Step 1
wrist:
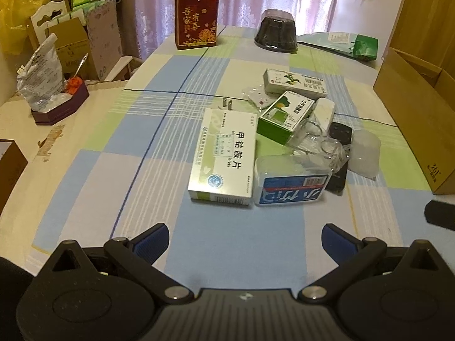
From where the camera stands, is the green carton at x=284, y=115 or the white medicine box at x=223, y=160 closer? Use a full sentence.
Of the green carton at x=284, y=115 and the white medicine box at x=223, y=160, nearest the camera position is the white medicine box.
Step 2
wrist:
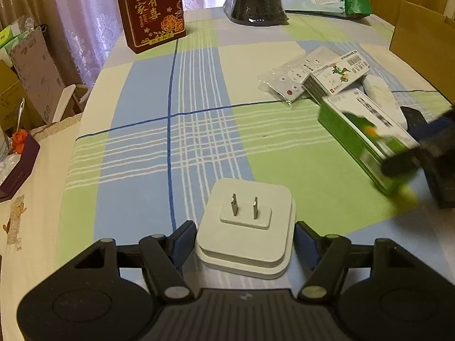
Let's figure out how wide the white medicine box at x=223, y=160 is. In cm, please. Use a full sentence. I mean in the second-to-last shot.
The physical width of the white medicine box at x=223, y=160 comes out to 6.9 centimetres.
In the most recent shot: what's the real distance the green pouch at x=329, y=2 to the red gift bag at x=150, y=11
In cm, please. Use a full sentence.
The 3D distance between the green pouch at x=329, y=2 and the red gift bag at x=150, y=11 comes to 45.9 centimetres.
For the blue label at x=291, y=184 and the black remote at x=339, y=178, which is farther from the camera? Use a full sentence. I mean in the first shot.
When the blue label at x=291, y=184 and the black remote at x=339, y=178 are compared by camera distance, the farther is the black remote.
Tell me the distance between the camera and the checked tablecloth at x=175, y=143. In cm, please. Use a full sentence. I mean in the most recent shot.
The camera sees the checked tablecloth at x=175, y=143 at a depth of 22.5 centimetres.
